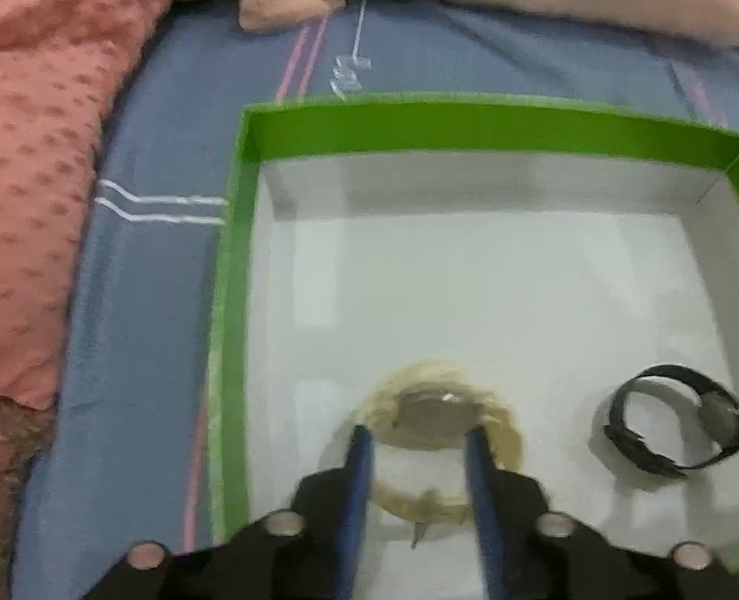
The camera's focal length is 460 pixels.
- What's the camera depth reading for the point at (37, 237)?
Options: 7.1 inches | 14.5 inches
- 7.1 inches
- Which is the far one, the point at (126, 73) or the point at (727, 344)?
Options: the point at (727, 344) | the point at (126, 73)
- the point at (126, 73)
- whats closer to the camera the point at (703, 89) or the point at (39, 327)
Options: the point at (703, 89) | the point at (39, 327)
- the point at (39, 327)
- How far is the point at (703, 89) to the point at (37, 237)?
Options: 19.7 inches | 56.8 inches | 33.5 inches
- 19.7 inches
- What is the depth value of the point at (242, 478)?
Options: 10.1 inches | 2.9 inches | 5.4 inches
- 5.4 inches
